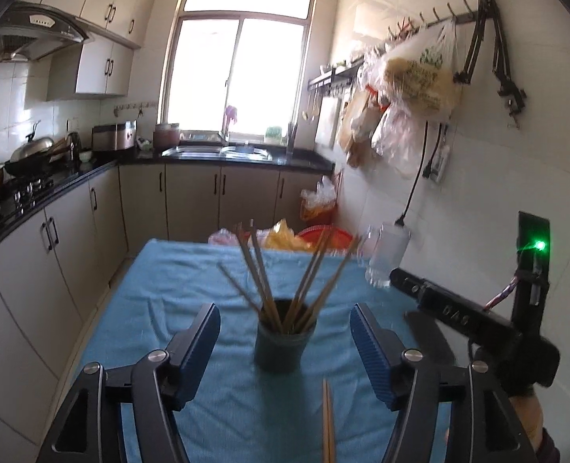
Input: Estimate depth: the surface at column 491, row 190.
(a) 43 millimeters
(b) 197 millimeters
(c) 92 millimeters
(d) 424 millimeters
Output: d
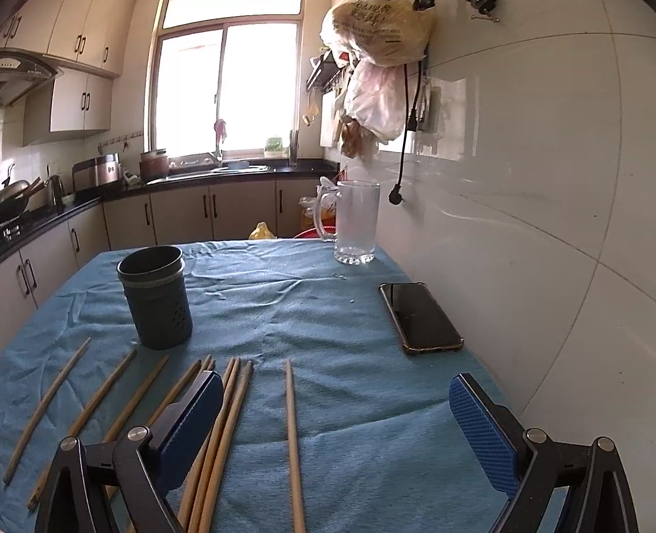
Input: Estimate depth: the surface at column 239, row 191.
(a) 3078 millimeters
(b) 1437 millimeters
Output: b
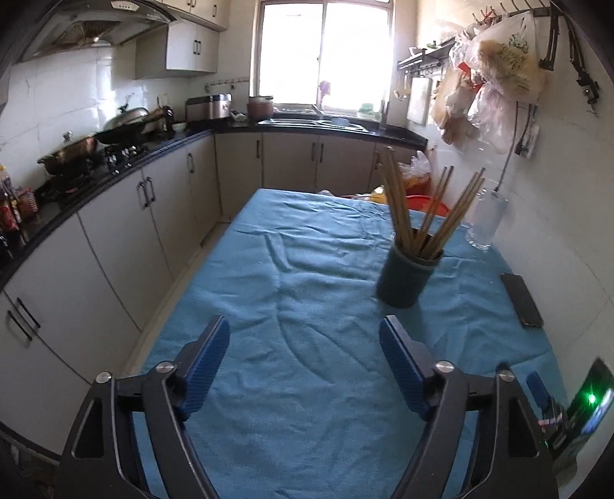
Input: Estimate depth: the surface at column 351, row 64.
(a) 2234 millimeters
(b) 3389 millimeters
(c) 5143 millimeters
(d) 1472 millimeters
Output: d
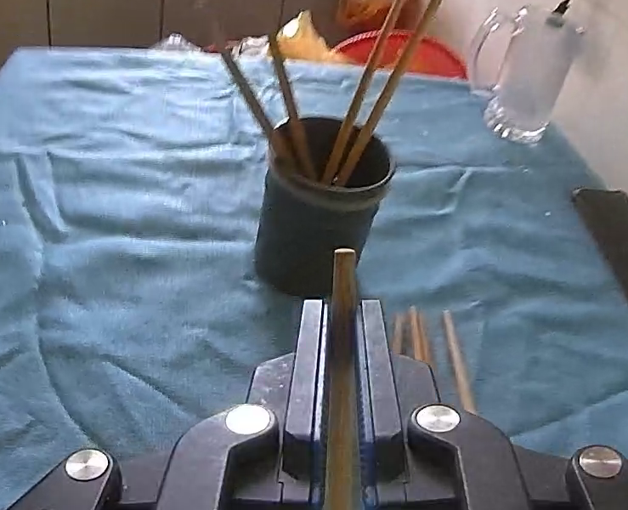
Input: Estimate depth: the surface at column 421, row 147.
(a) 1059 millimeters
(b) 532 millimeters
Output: b
